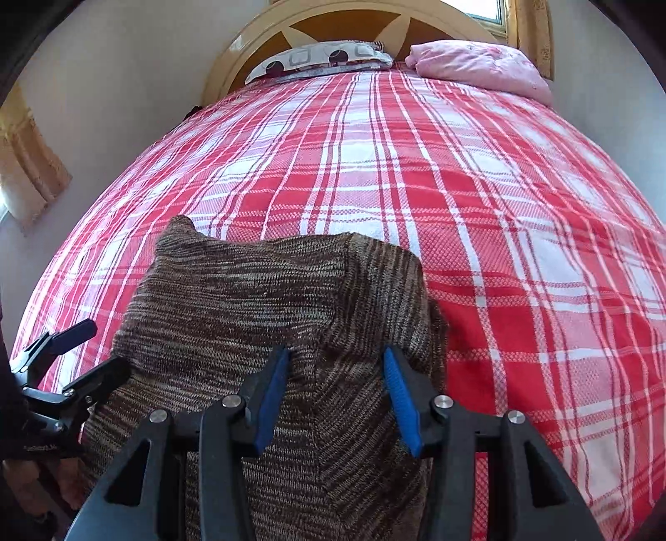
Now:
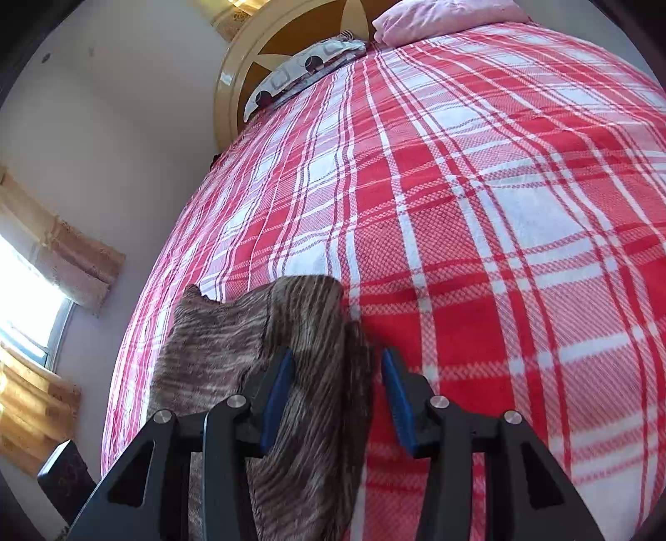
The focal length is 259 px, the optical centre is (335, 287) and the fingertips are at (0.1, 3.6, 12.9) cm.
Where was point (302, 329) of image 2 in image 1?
[382, 290]
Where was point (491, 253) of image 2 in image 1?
[525, 277]
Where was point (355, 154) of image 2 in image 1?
[399, 155]
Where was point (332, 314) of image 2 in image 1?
[414, 283]
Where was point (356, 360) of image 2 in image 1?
[437, 329]
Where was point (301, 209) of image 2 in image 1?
[333, 181]
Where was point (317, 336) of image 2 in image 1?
[403, 301]
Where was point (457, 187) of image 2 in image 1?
[503, 222]
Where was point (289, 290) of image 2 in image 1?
[370, 249]
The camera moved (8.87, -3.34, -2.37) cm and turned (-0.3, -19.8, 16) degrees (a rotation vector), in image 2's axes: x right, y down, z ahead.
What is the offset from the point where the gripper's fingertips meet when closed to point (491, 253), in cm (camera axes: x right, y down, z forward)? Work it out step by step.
In image 1: (525, 277)
Lens distortion: too large to triangulate
Depth ≈ 11.6 cm
Right of the camera ≈ 8.1 cm
Down from the camera ≈ -1.8 cm
Offset = (right, down, depth) - fingertips = (8.1, -1.8, 11.6) - (0.1, 3.6, 12.9) = (8.0, -5.4, -1.3) cm
Between the fingers? no
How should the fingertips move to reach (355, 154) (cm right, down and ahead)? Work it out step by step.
In image 1: (399, 155)
Lens distortion: large, but it mostly cancels out here
Without the rotation = (399, 155) rotated by (0.3, 19.8, -16) degrees = (458, 108)
Disparity in x = 458 - 355 = 103 px
Pixels from centre = 458 - 335 = 123 px
Depth = (focal length * move right - pixels from centre * move ahead) / disparity = (259 * 8.87 - 123 * (-2.37)) / 103 = (2297.33 - (-291.51)) / 103 = 2588.84 / 103 = 25.1 cm
Right of the camera ≈ 2.2 cm
Down from the camera ≈ -14.3 cm
Offset = (right, down, depth) - fingertips = (2.2, -14.3, 25.1) - (0.1, 3.6, 12.9) = (2.1, -17.9, 12.2) cm
Between the fingers? no
